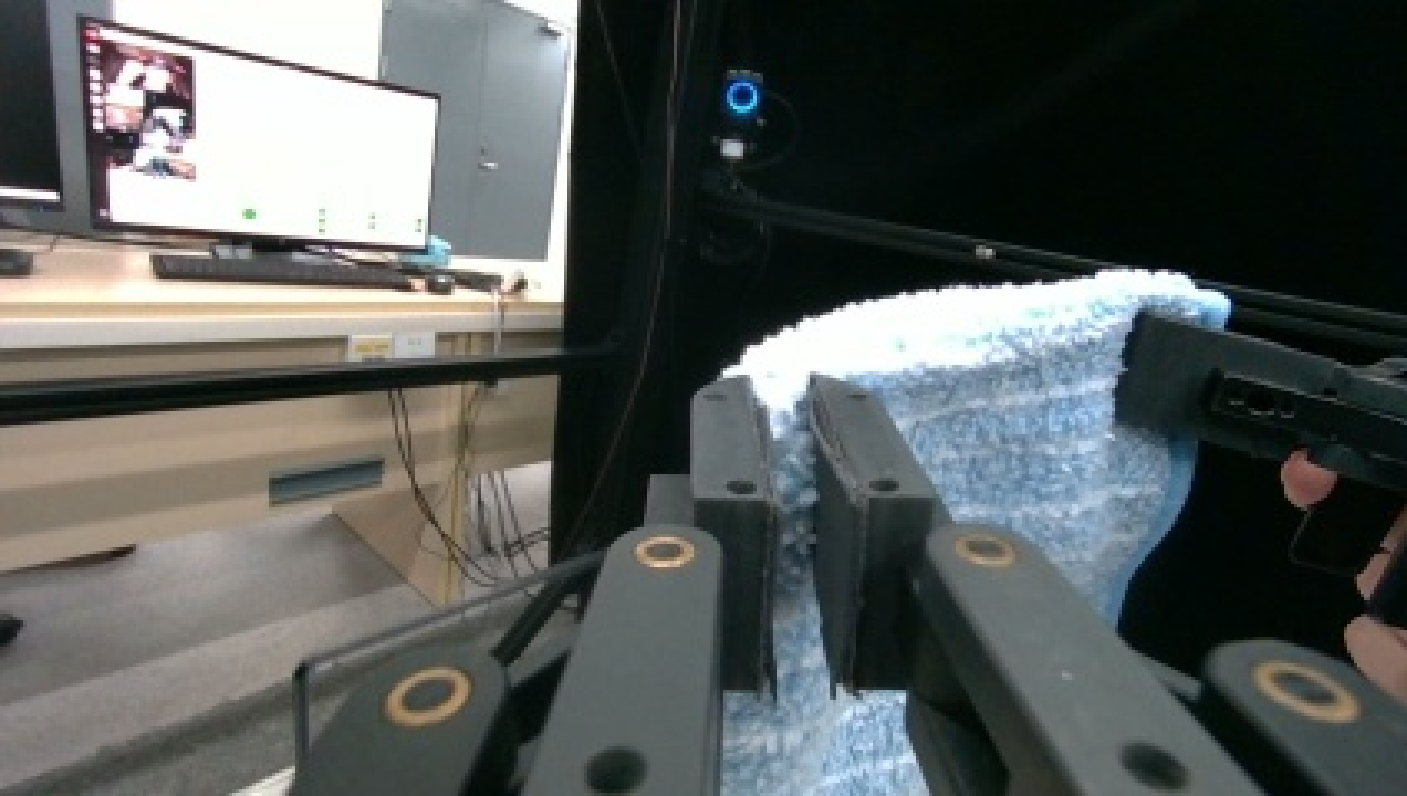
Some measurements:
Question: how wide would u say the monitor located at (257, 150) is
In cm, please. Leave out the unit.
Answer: 35.9

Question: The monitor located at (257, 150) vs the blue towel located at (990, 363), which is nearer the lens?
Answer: blue towel

